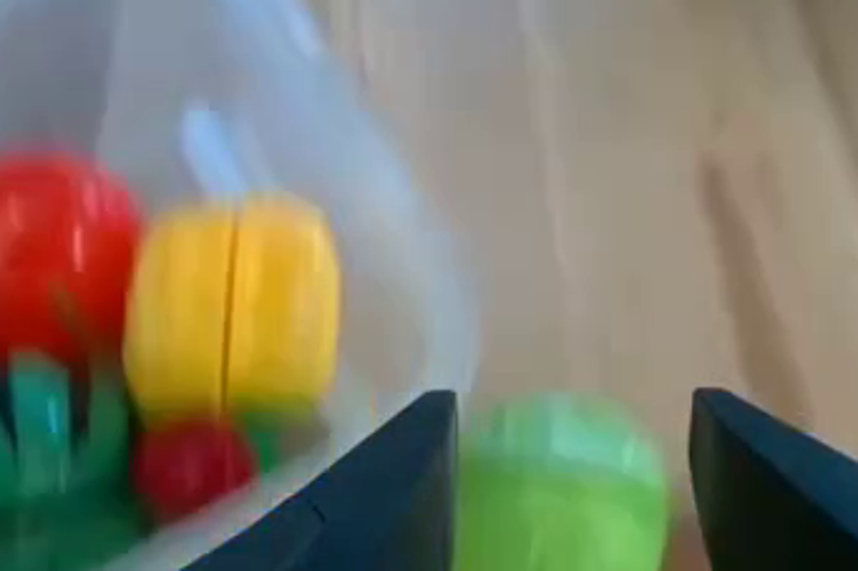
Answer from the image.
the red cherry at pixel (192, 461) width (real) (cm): 2.3
